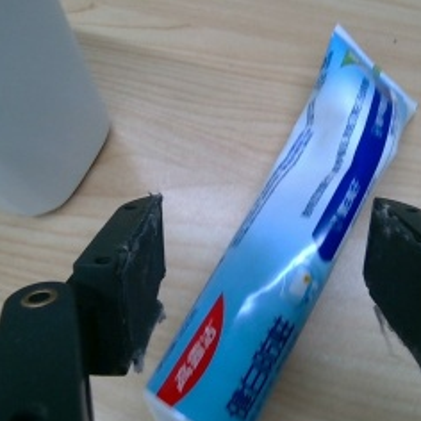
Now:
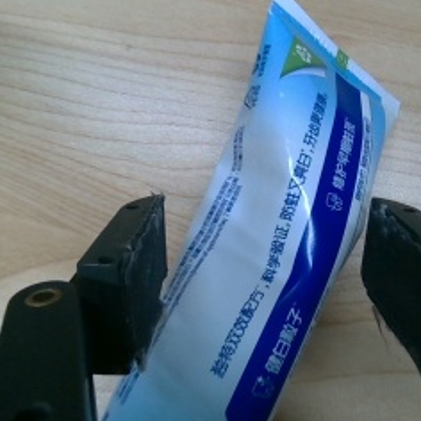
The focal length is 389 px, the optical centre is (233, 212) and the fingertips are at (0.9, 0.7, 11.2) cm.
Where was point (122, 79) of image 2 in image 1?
[225, 82]
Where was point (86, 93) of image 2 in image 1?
[201, 90]
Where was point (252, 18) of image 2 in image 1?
[315, 53]
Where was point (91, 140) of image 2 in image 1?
[204, 116]
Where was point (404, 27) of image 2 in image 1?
[417, 61]
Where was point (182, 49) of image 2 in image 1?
[267, 68]
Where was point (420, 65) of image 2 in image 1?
out of view
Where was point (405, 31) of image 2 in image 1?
[418, 64]
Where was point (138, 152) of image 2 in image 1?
[235, 125]
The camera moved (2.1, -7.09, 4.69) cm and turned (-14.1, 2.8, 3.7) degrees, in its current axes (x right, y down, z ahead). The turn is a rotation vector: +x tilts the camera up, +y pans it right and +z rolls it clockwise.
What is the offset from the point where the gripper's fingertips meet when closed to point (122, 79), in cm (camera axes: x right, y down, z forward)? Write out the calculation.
In image 1: (225, 82)
Lens distortion: small
With the camera's turn undone = (225, 82) rotated by (14.1, -2.8, -3.7) degrees = (191, -36)
Disparity in y = -36 - 79 = -115 px
Pixels from centre = -36 - 212 = -248 px
Depth = (focal length * move down - pixels from centre * move ahead) / disparity = (389 * (-7.09) - (-248) * 4.69) / (-115) = (-2758.01 - (-1163.12)) / (-115) = -1594.89 / (-115) = 13.9 cm
Right of the camera = (x - centre x) * depth / focal length = (122 - 233) * 13.9 / 389 = -4.0 cm
Down from the camera = (y - centre y) * depth / focal length = (79 - 212) * 13.9 / 389 = -4.8 cm
From the fingertips = (right, down, depth) - fingertips = (-4.0, -4.8, 13.9) - (0.9, 0.7, 11.2) = (-4.9, -5.5, 2.7) cm
Between the fingers? no
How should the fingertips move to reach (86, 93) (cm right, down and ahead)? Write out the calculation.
In image 1: (201, 90)
Lens distortion: small
With the camera's turn undone = (201, 90) rotated by (14.1, -2.8, -3.7) degrees = (165, -24)
Disparity in y = -24 - 93 = -117 px
Pixels from centre = -24 - 212 = -236 px
Depth = (focal length * move down - pixels from centre * move ahead) / disparity = (389 * (-7.09) - (-236) * 4.69) / (-117) = (-2758.01 - (-1106.84)) / (-117) = -1651.17 / (-117) = 14.1 cm
Right of the camera = (x - centre x) * depth / focal length = (86 - 233) * 14.1 / 389 = -5.3 cm
Down from the camera = (y - centre y) * depth / focal length = (93 - 212) * 14.1 / 389 = -4.3 cm
From the fingertips = (right, down, depth) - fingertips = (-5.3, -4.3, 14.1) - (0.9, 0.7, 11.2) = (-6.2, -5.0, 2.9) cm
Between the fingers? no
